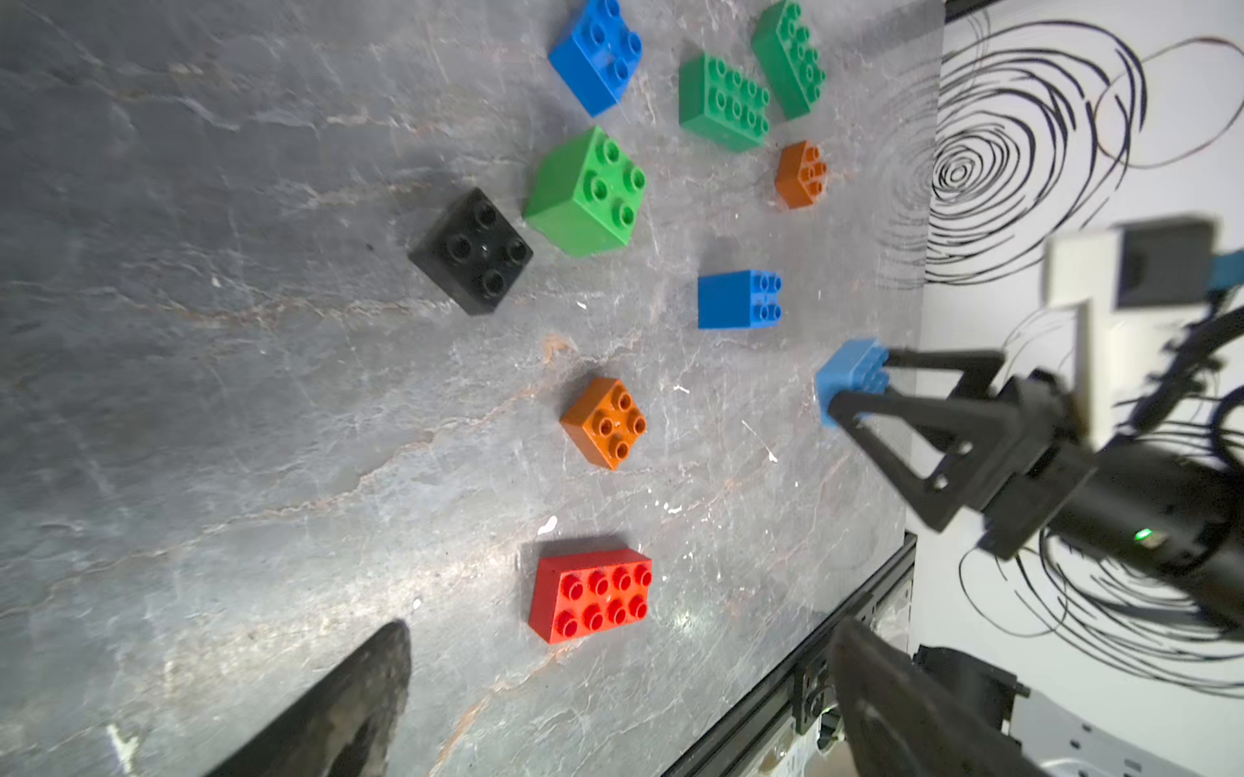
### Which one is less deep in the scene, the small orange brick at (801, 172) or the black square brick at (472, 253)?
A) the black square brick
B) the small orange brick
A

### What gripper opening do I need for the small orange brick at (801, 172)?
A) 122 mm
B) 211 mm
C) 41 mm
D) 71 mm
C

